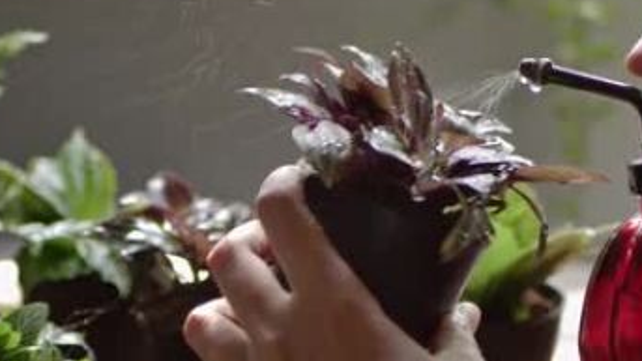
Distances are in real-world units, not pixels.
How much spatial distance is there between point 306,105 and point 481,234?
0.09 meters

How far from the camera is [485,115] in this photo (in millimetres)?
759

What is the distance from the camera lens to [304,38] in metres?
0.78

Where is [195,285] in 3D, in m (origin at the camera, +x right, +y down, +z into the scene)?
(-0.07, 0.06, 0.91)

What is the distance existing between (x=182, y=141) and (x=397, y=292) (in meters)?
0.28

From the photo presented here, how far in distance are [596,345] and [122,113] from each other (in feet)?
1.22

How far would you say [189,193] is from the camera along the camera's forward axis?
96 cm

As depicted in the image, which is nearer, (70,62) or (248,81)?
(248,81)

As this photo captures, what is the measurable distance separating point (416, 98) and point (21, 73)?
0.40 metres

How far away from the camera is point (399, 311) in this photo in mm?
674

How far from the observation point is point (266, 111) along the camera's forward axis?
0.75 meters

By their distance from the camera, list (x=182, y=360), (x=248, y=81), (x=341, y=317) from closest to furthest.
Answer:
1. (x=341, y=317)
2. (x=248, y=81)
3. (x=182, y=360)

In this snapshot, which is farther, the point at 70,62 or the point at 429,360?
the point at 70,62

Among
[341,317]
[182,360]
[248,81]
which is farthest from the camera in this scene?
[182,360]

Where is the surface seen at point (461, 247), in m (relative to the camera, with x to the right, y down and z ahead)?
(0.06, 0.03, 0.68)

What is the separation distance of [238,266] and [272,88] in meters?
0.11

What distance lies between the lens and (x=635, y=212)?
0.76 metres

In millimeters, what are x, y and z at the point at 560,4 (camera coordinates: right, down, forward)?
(189, -139, 1322)

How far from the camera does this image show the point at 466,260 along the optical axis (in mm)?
694

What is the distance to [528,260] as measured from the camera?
3.07ft

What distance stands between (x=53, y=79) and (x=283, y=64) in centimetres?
31

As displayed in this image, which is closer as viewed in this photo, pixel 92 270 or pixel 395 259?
pixel 395 259

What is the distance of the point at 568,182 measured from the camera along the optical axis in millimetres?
759
